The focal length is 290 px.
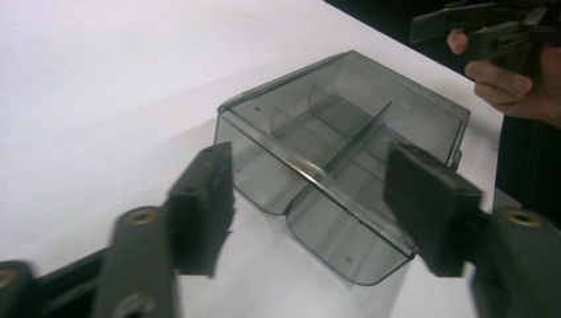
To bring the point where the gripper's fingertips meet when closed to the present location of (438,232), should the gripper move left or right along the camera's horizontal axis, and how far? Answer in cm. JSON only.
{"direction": "right", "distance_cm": 3.3}

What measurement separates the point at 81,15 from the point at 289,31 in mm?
247

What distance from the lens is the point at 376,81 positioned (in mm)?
278

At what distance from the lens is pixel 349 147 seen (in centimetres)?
22.6

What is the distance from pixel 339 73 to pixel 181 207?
10.03 inches

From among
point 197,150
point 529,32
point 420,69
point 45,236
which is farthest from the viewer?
point 420,69

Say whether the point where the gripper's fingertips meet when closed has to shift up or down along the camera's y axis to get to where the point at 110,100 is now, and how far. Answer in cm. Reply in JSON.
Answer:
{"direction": "up", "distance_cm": 4.5}

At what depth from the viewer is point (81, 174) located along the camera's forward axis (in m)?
0.16

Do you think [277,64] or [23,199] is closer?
[23,199]

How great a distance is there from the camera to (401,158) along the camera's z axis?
96 millimetres

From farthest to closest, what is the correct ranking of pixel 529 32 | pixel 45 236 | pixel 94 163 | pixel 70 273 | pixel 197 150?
pixel 529 32 > pixel 197 150 > pixel 94 163 > pixel 45 236 > pixel 70 273

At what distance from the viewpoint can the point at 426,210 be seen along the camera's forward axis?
82 mm

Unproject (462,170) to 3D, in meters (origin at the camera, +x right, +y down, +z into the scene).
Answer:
(0.180, 0.011, 0.282)

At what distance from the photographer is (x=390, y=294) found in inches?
6.46

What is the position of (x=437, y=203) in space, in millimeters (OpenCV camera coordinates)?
(42, 12, 77)

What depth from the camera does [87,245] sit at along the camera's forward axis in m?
0.13

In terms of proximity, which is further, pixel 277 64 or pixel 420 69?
pixel 420 69

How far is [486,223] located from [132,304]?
0.256ft

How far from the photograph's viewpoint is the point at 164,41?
0.29 m

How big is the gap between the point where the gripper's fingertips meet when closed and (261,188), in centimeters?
6.8

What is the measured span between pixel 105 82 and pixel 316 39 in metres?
0.30

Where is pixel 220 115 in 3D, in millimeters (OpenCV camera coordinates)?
(-33, -24, 159)

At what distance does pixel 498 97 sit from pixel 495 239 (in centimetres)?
33.4

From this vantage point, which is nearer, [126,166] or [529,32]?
[126,166]

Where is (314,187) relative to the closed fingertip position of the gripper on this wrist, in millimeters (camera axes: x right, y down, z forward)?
(7, 12, 30)

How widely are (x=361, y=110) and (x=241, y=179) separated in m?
0.17

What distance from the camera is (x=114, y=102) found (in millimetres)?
205
